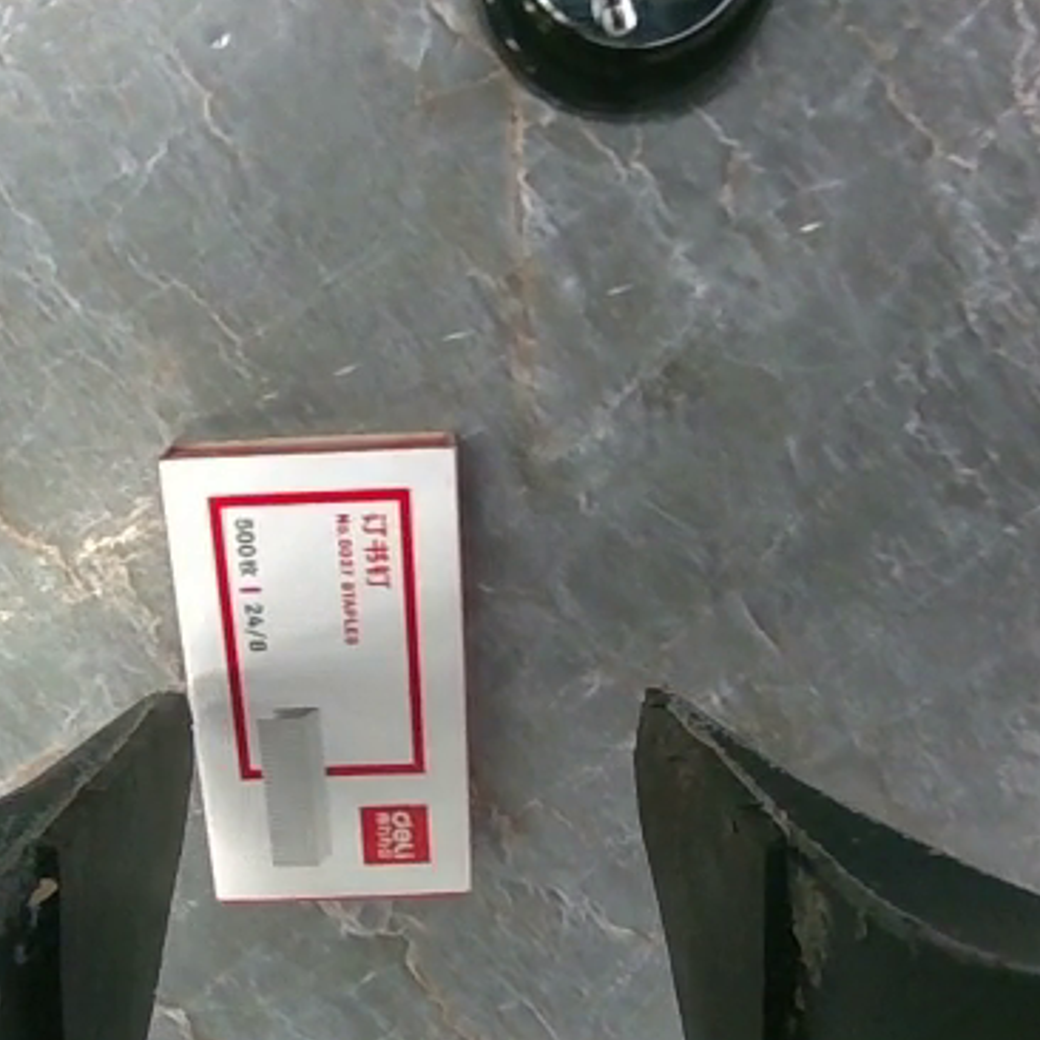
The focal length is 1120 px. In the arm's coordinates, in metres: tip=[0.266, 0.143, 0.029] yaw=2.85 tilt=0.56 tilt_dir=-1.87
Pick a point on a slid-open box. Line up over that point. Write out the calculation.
Slid-open box: at (313, 546)
Spot straight below the gripper: (409, 695)
Gap right in the picture ≈ -0.013 m
Gap up in the picture ≈ 0.021 m
Picture right, in the arm's axes = (cos(yaw), sin(yaw)) = (cos(2.85), sin(2.85)) = (-0.958, 0.287)
Picture up, in the arm's axes = (-sin(yaw), cos(yaw)) = (-0.287, -0.958)
Move = gap right × picture right + gap up × picture up = -0.013 × (-0.958, 0.287) + 0.021 × (-0.287, -0.958) = (0.006, -0.024) m
Target = tip + move = (0.266, 0.143) + (0.006, -0.024) = (0.272, 0.119) m
Distance to move = √(0.006² + (-0.024)²) = 0.025 m
Lined up before the move (within 0.02 m)? 0.025 ≥ 0.02, so no
